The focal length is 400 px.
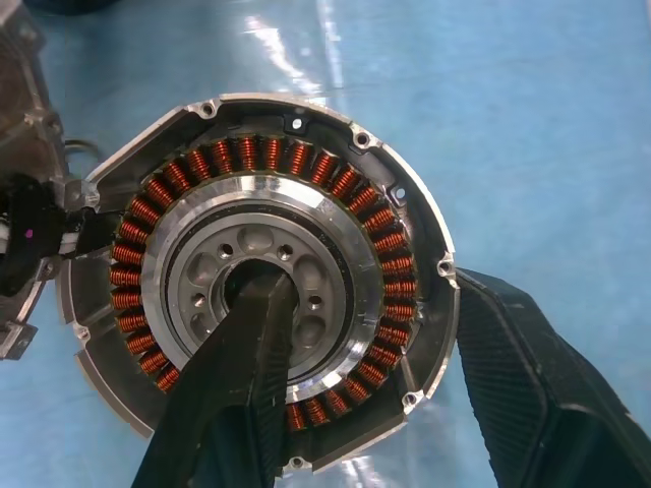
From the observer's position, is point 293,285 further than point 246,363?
Yes

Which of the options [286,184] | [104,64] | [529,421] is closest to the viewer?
[529,421]

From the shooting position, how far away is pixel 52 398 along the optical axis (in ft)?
0.444

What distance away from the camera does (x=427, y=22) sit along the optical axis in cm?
16.1

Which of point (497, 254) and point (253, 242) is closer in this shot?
point (253, 242)

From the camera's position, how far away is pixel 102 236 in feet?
0.317

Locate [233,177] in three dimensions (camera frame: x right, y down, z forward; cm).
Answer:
(-2.2, -1.6, 9.3)

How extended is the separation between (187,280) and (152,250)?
1.1 centimetres

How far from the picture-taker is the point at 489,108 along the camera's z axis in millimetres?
163

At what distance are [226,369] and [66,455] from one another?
115 mm

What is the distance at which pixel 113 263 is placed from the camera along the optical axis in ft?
0.326

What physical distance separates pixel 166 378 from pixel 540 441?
0.083 m

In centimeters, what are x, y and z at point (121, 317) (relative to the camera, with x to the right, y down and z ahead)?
(-5.3, 1.8, 10.2)

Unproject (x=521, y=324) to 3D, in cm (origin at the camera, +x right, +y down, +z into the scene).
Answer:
(3.3, 1.3, 6.9)

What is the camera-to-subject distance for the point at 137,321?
10.2cm

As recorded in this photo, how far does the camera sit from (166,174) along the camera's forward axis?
0.094m

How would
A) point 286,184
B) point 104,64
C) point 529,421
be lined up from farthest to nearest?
point 104,64, point 286,184, point 529,421

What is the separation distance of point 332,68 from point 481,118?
0.208ft

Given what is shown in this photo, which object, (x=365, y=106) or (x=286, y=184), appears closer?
(x=286, y=184)

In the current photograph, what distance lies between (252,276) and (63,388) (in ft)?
0.300

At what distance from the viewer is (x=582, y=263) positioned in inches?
6.45

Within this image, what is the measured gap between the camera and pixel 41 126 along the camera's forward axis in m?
0.080

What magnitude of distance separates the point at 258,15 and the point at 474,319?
0.139 metres
